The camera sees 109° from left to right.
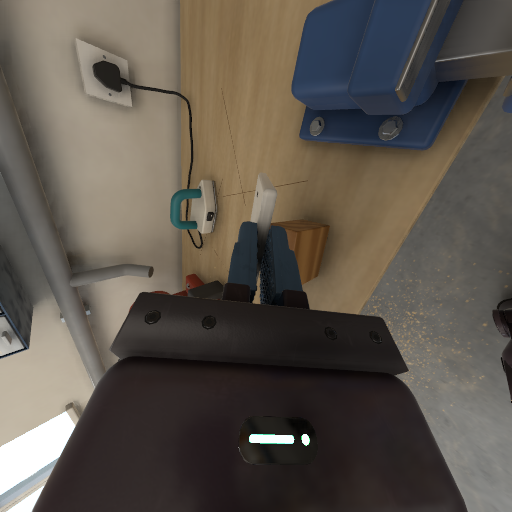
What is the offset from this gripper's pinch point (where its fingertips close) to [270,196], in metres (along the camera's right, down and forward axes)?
(0.007, -0.027, -0.023)

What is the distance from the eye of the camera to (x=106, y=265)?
1.990 ft

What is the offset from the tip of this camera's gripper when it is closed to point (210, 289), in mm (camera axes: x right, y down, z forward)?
(-134, 106, 395)

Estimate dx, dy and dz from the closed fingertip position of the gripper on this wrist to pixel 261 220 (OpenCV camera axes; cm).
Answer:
(0.1, -1.5, -1.5)

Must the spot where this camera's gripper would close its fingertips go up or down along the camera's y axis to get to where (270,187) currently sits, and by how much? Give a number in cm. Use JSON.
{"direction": "up", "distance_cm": 3.4}

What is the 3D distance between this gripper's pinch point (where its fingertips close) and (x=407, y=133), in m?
0.199

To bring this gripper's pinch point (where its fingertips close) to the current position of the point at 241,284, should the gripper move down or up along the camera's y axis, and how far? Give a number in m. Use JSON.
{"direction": "down", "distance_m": 0.021}

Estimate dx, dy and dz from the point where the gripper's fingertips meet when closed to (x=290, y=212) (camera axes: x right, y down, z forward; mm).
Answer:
(61, -71, 198)

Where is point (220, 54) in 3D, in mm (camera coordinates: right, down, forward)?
(-74, -418, 376)

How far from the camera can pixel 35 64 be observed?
0.361 m

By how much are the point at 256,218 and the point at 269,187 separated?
0.025 m

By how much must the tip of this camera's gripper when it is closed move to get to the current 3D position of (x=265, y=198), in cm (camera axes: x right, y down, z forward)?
(0.4, -2.6, -2.2)

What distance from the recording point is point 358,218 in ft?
0.822

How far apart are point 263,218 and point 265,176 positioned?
0.193 ft

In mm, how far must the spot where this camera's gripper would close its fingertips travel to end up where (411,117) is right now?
206

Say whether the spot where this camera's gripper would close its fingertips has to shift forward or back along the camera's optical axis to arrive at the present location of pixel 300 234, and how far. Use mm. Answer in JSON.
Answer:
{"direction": "forward", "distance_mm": 96}

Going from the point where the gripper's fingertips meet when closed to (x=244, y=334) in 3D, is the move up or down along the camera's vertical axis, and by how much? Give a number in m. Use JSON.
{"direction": "down", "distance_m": 0.034}

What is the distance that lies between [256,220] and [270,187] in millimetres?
25

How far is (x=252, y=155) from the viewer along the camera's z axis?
36.7 centimetres

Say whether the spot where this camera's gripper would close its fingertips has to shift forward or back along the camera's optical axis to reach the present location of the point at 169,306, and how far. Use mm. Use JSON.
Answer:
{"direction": "back", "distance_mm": 70}
